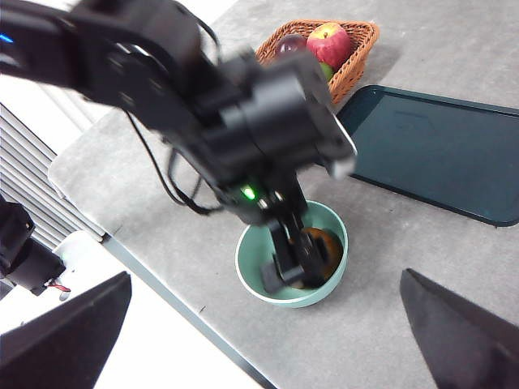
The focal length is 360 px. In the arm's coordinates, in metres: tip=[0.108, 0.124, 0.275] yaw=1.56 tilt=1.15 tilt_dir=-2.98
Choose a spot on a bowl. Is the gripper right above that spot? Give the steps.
Bowl: at (331, 281)
Spot straight below the gripper: below the image
Error right in the image: about -0.015 m
Error up in the image: about 0.111 m
Image right, in the arm's axes = (cos(yaw), sin(yaw)) = (cos(1.56), sin(1.56)) = (0.011, 1.000)
Image up, in the arm's axes = (-sin(yaw), cos(yaw)) = (-1.000, 0.011)
Move = error right * image right + error up * image up = -0.015 * (0.011, 1.000) + 0.111 * (-1.000, 0.011) = (-0.111, -0.014) m
Goal = tip + move = (0.108, 0.124) + (-0.111, -0.014) = (-0.003, 0.110) m
Length of the move = sqrt((-0.111)^2 + (-0.014)^2) = 0.112 m
Lined up (within 0.02 m)? 0.112 >= 0.02, so no
